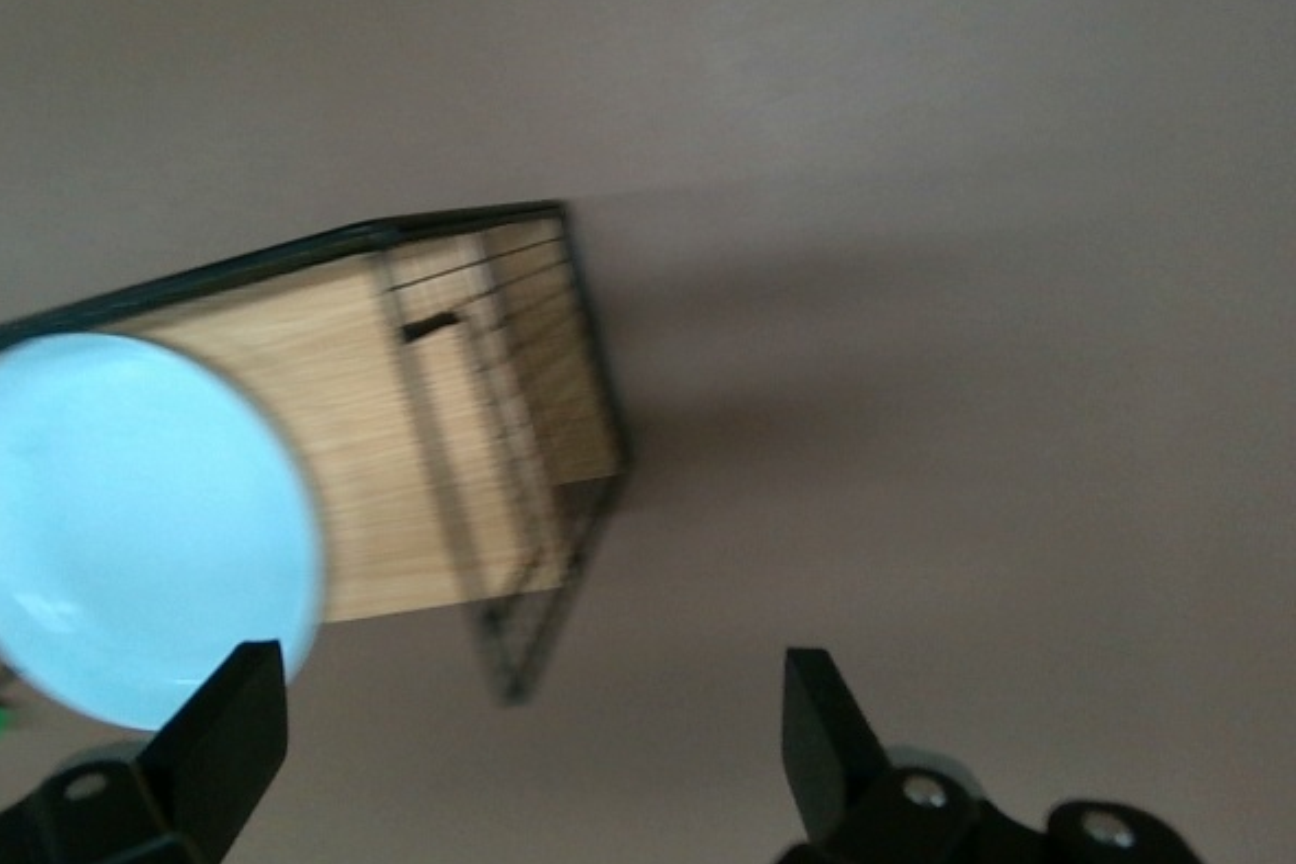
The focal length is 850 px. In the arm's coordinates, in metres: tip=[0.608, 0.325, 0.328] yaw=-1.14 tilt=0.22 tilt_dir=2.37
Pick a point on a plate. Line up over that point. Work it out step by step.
Plate: at (123, 518)
Where the gripper would land: (691, 352)
Gap right in the picture ≈ -0.239 m
Gap up in the picture ≈ -0.051 m
Picture right, in the arm's axes = (cos(yaw), sin(yaw)) = (cos(-1.14), sin(-1.14)) = (0.418, -0.909)
Picture up, in the arm's axes = (-sin(yaw), cos(yaw)) = (0.909, 0.418)
Move = gap right × picture right + gap up × picture up = -0.239 × (0.418, -0.909) + (-0.051) × (0.909, 0.418) = (-0.146, 0.196) m
Goal = tip + move = (0.608, 0.325) + (-0.146, 0.196) = (0.462, 0.521) m
Length of the move = √((-0.146)² + 0.196²) = 0.244 m
Lined up before moving (within 0.02 m)? 0.244 ≥ 0.02, so no
